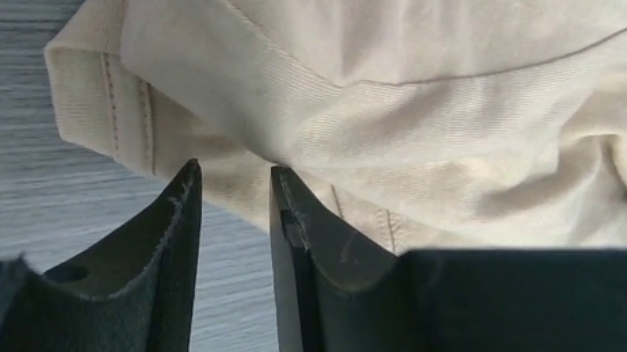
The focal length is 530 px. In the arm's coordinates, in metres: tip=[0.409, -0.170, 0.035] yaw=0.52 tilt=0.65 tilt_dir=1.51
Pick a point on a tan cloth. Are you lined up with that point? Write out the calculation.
Tan cloth: at (434, 25)
Where the gripper would land if lowered vertically: (226, 161)
Gap right in the picture ≈ 0.059 m
Gap up in the picture ≈ 0.039 m
Picture right, in the arm's axes = (cos(yaw), sin(yaw)) = (cos(0.52), sin(0.52)) = (0.868, 0.497)
Picture up, in the arm's axes = (-sin(yaw), cos(yaw)) = (-0.497, 0.868)
Move = gap right × picture right + gap up × picture up = 0.059 × (0.868, 0.497) + 0.039 × (-0.497, 0.868) = (0.032, 0.063) m
New position = tip + move = (0.409, -0.170) + (0.032, 0.063) = (0.441, -0.107) m
Length of the move = √(0.032² + 0.063²) = 0.071 m
Lined up (within 0.02 m)? 0.071 ≥ 0.02, so no
